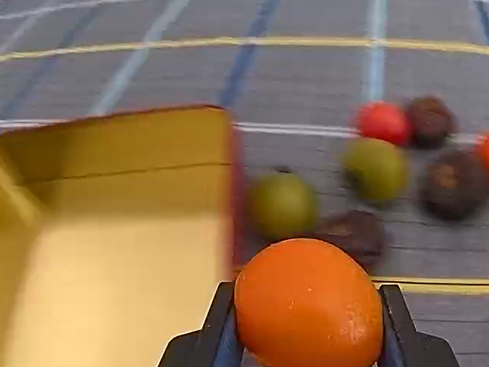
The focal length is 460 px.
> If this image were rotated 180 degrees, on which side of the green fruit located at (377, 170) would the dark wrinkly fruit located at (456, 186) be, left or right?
Left.
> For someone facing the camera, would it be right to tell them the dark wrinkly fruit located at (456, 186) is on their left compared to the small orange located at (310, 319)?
Yes.
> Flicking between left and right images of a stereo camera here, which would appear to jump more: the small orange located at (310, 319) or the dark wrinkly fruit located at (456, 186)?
The small orange.
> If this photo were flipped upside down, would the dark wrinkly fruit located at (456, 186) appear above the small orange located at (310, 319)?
No.
